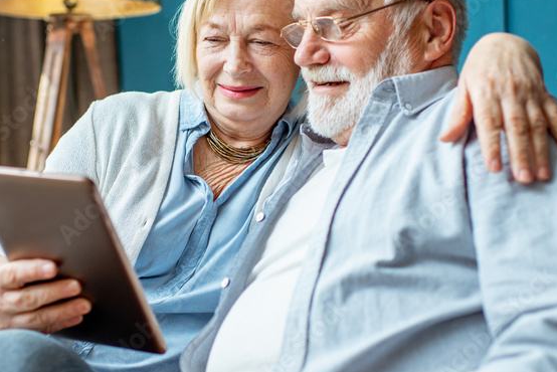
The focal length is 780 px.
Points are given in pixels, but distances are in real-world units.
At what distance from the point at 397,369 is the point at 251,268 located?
1.04 feet

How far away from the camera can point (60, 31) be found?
8.45 ft

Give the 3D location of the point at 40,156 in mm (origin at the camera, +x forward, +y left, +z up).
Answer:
(2513, 787, 98)

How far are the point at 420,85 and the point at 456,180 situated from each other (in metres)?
0.23

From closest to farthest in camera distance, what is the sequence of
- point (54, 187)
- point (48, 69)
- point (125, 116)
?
point (54, 187)
point (125, 116)
point (48, 69)

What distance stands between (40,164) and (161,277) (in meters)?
1.36

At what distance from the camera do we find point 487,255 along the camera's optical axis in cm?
84

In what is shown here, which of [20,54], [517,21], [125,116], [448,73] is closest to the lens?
[448,73]

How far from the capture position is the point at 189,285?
4.12ft

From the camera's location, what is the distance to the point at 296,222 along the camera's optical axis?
1101 mm

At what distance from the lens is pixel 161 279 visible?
131cm

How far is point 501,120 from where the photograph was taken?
0.90 metres

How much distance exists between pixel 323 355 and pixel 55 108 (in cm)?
193

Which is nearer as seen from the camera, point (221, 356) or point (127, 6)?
point (221, 356)

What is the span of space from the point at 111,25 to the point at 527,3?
2033 millimetres

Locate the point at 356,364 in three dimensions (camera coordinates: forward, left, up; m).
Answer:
(0.87, -0.09, -0.20)

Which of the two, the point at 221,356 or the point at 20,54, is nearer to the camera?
the point at 221,356

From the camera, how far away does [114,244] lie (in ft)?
2.95

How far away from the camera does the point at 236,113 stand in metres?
1.38

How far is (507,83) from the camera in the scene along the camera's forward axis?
36.1 inches

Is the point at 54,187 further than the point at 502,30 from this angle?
No

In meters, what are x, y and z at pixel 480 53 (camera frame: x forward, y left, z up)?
(0.98, -0.25, 0.16)

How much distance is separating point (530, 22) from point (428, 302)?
4.32 ft
